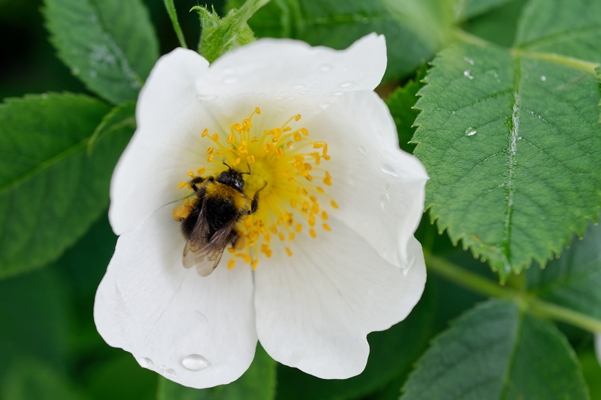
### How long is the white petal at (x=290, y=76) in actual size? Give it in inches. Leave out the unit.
0.9

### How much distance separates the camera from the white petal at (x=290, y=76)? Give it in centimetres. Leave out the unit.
9.0

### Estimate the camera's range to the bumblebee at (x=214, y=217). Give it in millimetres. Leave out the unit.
106

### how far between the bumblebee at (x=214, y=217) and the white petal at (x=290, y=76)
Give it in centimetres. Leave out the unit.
2.7

